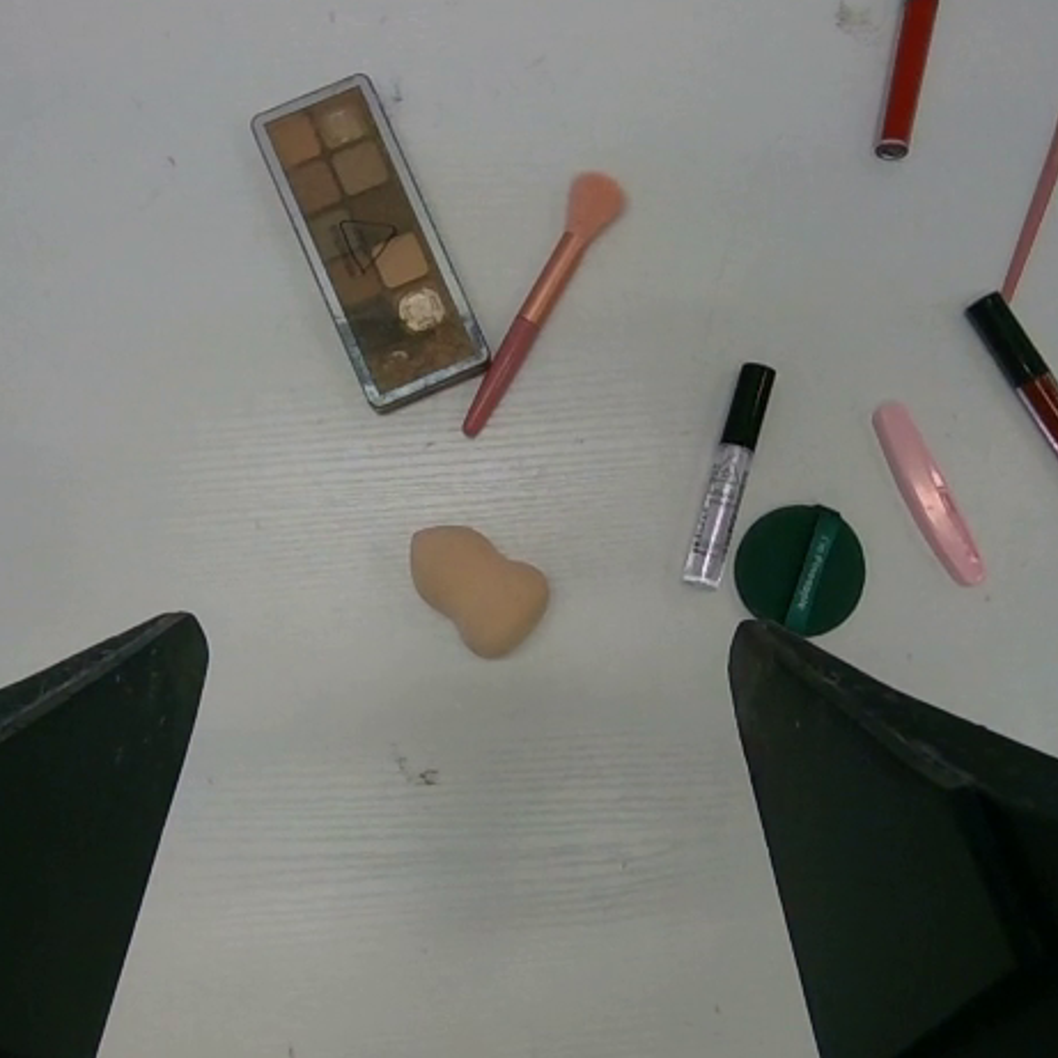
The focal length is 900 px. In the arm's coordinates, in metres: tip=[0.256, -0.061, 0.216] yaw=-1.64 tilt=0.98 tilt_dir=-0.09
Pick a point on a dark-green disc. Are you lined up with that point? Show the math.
Dark-green disc: at (799, 570)
Spot straight below the gripper: (471, 626)
Error right in the image ≈ 0.127 m
Error up in the image ≈ 0.023 m
Image right, in the arm's axes = (cos(yaw), sin(yaw)) = (cos(-1.64), sin(-1.64)) = (-0.069, -0.998)
Image up, in the arm's axes = (-sin(yaw), cos(yaw)) = (0.998, -0.069)
Move = error right · image right + error up · image up = 0.127 · (-0.069, -0.998) + 0.023 · (0.998, -0.069) = (0.014, -0.128) m
New position = tip + move = (0.256, -0.061) + (0.014, -0.128) = (0.270, -0.189) m
Length of the move = √(0.014² + (-0.128)²) = 0.129 m
Lined up (within 0.02 m)? 0.129 ≥ 0.02, so no
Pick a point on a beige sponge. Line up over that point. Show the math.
Beige sponge: at (478, 590)
Spot straight below the gripper: (471, 626)
Error right in the image ≈ 0.003 m
Error up in the image ≈ 0.013 m
Image right, in the arm's axes = (cos(yaw), sin(yaw)) = (cos(-1.64), sin(-1.64)) = (-0.069, -0.998)
Image up, in the arm's axes = (-sin(yaw), cos(yaw)) = (0.998, -0.069)
Move = error right · image right + error up · image up = 0.003 · (-0.069, -0.998) + 0.013 · (0.998, -0.069) = (0.013, -0.004) m
New position = tip + move = (0.256, -0.061) + (0.013, -0.004) = (0.269, -0.065) m
Length of the move = √(0.013² + (-0.004)²) = 0.014 m
Lined up before moving (within 0.02 m)? 0.014 < 0.02, so yes
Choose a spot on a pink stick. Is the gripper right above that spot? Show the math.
Pink stick: at (926, 492)
Spot straight below the gripper: (471, 626)
Error right in the image ≈ 0.179 m
Error up in the image ≈ 0.053 m
Image right, in the arm's axes = (cos(yaw), sin(yaw)) = (cos(-1.64), sin(-1.64)) = (-0.069, -0.998)
Image up, in the arm's axes = (-sin(yaw), cos(yaw)) = (0.998, -0.069)
Move = error right · image right + error up · image up = 0.179 · (-0.069, -0.998) + 0.053 · (0.998, -0.069) = (0.041, -0.182) m
New position = tip + move = (0.256, -0.061) + (0.041, -0.182) = (0.297, -0.243) m
Length of the move = √(0.041² + (-0.182)²) = 0.187 m
Lined up (within 0.02 m)? 0.187 ≥ 0.02, so no
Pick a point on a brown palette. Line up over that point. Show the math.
Brown palette: at (366, 242)
Spot straight below the gripper: (471, 626)
Error right in the image ≈ -0.043 m
Error up in the image ≈ 0.151 m
Image right, in the arm's axes = (cos(yaw), sin(yaw)) = (cos(-1.64), sin(-1.64)) = (-0.069, -0.998)
Image up, in the arm's axes = (-sin(yaw), cos(yaw)) = (0.998, -0.069)
Move = error right · image right + error up · image up = -0.043 · (-0.069, -0.998) + 0.151 · (0.998, -0.069) = (0.154, 0.032) m
New position = tip + move = (0.256, -0.061) + (0.154, 0.032) = (0.410, -0.029) m
Length of the move = √(0.154² + 0.032²) = 0.157 m
Lined up before moving (within 0.02 m)? 0.157 ≥ 0.02, so no
